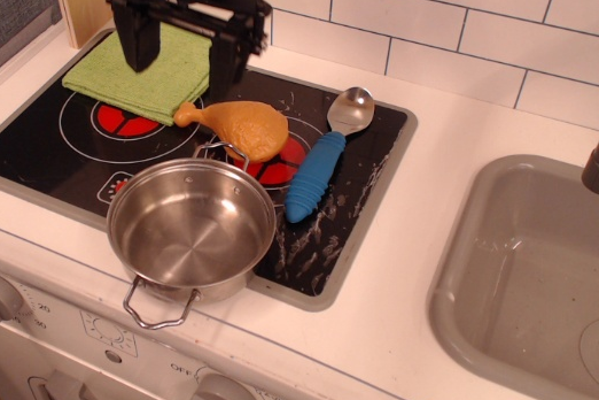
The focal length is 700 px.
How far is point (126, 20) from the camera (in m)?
0.40
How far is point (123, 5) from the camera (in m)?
0.39
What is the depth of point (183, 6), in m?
0.40
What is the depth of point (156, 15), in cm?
40.0
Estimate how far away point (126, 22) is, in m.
0.40
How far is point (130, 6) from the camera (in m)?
0.39
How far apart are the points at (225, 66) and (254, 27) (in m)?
0.03
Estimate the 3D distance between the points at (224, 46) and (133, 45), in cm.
6.4
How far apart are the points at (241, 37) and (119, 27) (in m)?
0.08
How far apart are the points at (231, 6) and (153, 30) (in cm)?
7.5
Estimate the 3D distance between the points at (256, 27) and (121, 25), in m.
0.08
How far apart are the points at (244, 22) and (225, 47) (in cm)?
1.7
